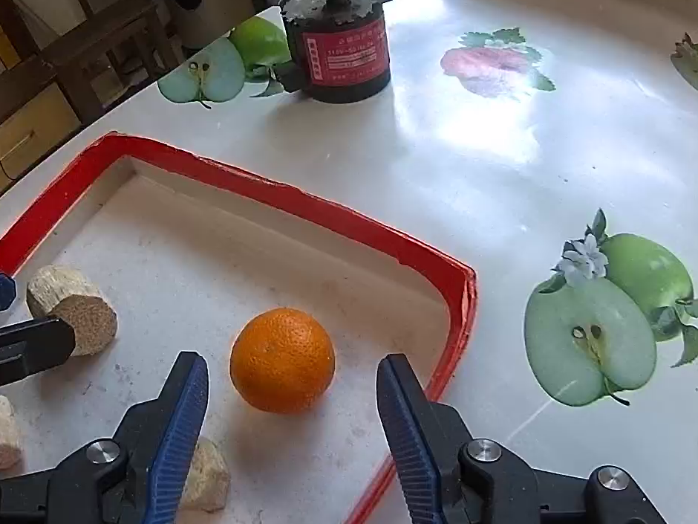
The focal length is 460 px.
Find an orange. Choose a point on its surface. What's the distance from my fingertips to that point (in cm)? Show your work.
Where the fingertips would meet: pixel (292, 372), depth ≈ 12.9 cm
Orange: pixel (283, 357), depth ≈ 13.8 cm
Forward = object depth − fingertip depth = 13.8 − 12.9 = 0.9 cm
Right of the fingertips ≈ -0.3 cm
Down from the fingertips ≈ -0.2 cm
Total distance = √(forward² + right² + down²) = √(0.9² + (-0.3)² + (-0.2)²) = 1.0 cm
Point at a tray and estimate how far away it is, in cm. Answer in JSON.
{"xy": [188, 242], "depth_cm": 21.1}
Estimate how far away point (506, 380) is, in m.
0.146
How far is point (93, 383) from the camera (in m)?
0.177
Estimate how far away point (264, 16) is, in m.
0.289
